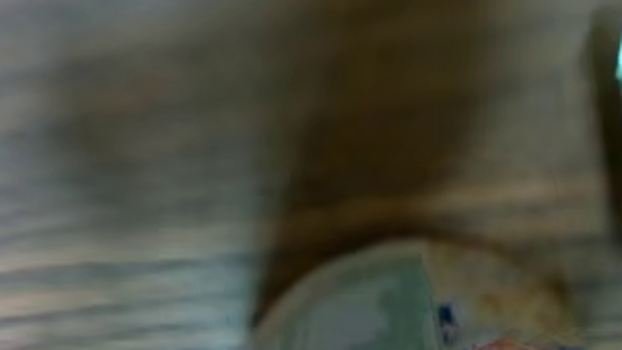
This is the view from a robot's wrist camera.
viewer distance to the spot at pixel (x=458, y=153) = 11.3 cm
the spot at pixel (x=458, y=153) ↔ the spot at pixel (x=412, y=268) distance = 2.2 cm
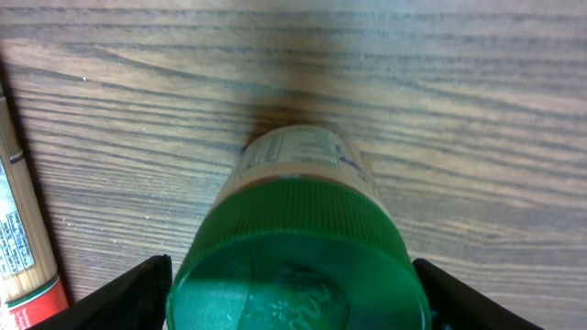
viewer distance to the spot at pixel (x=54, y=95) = 13.9 cm
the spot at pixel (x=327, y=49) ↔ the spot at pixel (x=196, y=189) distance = 9.3 cm
